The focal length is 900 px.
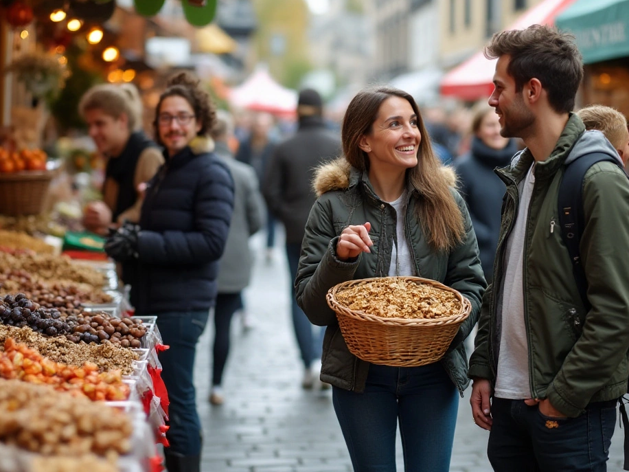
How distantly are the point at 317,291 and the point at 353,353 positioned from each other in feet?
0.96

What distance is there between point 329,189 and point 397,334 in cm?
81

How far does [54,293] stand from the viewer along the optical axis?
184 inches

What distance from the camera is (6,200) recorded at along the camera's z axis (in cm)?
704

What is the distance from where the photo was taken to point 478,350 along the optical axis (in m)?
3.34

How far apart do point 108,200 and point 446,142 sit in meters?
10.4

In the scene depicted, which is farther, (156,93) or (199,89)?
(156,93)

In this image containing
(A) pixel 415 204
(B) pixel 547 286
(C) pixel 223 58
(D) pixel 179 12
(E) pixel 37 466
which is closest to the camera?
(E) pixel 37 466

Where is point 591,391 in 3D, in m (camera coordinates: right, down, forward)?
(0.87, 0.49, 2.84)

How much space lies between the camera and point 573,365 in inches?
112

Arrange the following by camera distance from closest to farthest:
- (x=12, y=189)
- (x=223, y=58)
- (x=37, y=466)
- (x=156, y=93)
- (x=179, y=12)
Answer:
(x=37, y=466) < (x=12, y=189) < (x=156, y=93) < (x=179, y=12) < (x=223, y=58)

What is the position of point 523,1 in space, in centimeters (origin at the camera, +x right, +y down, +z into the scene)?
(668, -748, 2875)

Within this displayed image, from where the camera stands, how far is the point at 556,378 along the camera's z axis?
2.90 metres

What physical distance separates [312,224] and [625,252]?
4.21 ft

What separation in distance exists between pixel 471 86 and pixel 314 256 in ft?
27.9

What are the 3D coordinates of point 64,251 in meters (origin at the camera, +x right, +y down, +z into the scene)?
(-1.80, 0.11, 6.43)

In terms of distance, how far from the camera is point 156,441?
12.1ft

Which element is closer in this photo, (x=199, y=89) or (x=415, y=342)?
(x=415, y=342)

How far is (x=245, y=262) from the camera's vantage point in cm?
721

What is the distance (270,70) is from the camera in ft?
230

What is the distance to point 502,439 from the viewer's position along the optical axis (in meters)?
3.27

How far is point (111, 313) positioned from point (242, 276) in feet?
8.47

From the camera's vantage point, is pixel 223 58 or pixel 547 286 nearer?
pixel 547 286
